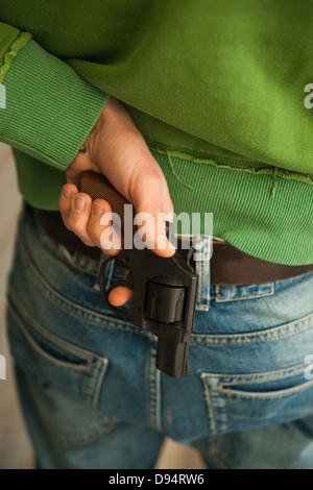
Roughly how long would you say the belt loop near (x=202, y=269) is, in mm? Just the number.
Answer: 59
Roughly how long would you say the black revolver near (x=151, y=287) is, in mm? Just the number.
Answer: 169
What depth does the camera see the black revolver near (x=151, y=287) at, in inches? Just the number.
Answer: 24.2
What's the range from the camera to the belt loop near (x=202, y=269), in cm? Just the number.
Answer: 61.9
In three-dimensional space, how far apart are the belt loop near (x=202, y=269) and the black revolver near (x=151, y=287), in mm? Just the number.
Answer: 42
